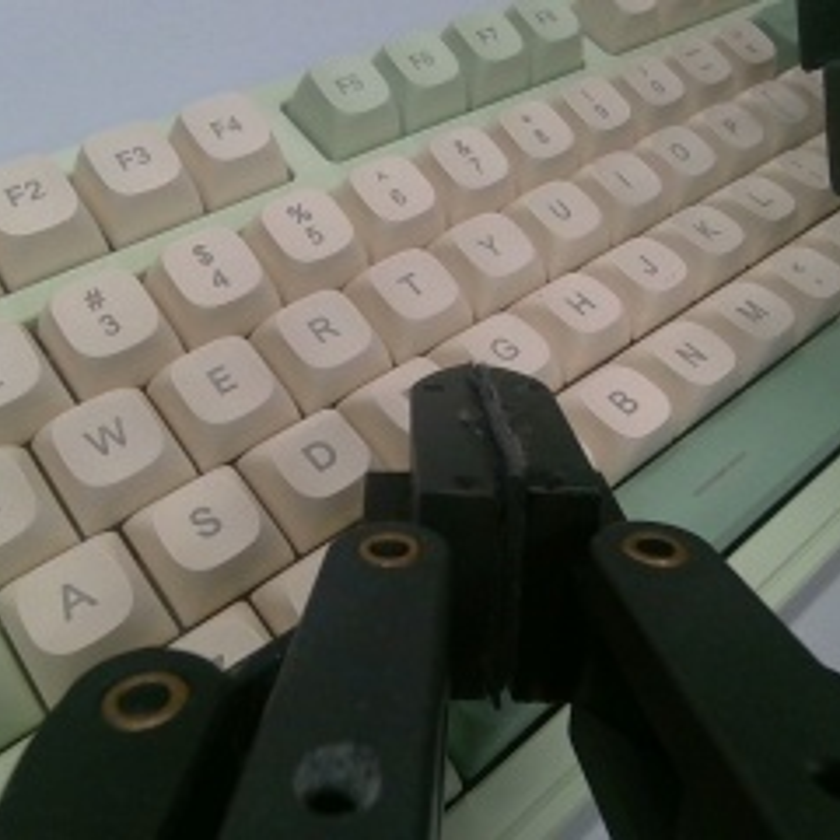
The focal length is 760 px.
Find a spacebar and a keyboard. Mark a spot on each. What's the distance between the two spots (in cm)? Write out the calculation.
Spacebar: pixel (708, 488), depth ≈ 12.0 cm
Keyboard: pixel (12, 463), depth ≈ 10.4 cm
Offset in the image plane ≈ 10.2 cm
Depth offset = 12.0 - 10.4 = 1.6 cm
Distance = sqrt(offset in the image plane^2 + depth offset^2) = sqrt(10.2^2 + 1.6^2) = 10.3 cm
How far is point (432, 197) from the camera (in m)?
0.141
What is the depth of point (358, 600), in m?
0.066
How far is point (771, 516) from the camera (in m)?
0.126
